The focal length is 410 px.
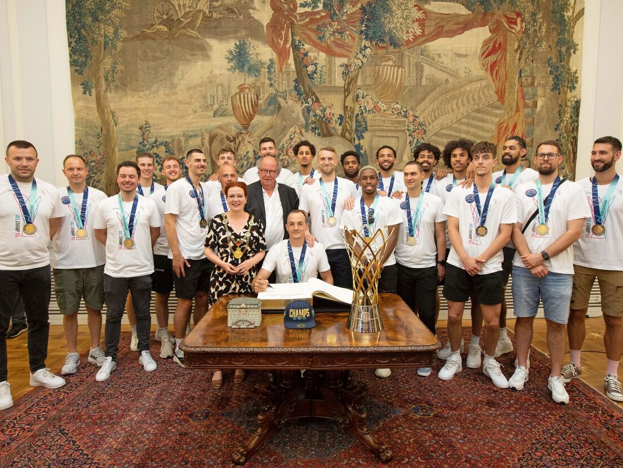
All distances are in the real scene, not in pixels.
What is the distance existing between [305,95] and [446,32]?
194 centimetres

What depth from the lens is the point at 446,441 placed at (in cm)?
254

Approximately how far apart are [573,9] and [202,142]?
501 centimetres

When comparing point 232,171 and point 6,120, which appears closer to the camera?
point 232,171

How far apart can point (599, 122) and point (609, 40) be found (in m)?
1.05

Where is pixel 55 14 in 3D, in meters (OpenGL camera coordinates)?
(-3.16, 2.70, -5.01)

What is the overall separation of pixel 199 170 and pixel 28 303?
1.76 m

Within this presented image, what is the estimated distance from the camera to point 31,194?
3.15 metres

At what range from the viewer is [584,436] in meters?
2.60

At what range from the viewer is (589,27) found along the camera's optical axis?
528 cm

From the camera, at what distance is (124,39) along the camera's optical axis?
4.99 meters

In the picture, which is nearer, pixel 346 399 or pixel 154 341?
pixel 346 399

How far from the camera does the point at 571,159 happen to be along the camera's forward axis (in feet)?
17.7

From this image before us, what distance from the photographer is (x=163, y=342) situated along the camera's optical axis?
13.3 feet

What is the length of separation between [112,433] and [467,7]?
5.82 m

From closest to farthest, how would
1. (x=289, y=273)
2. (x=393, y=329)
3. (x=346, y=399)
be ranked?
(x=393, y=329) → (x=346, y=399) → (x=289, y=273)

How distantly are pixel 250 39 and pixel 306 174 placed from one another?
2.11m

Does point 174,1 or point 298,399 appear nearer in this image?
point 298,399

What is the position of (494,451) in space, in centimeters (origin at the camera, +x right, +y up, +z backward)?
(109, -130, -243)

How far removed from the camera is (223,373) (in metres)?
3.59

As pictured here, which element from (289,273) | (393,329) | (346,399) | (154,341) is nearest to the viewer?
(393,329)

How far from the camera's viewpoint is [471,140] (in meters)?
5.20

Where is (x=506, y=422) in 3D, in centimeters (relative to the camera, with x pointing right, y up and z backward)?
(133, -128, -277)
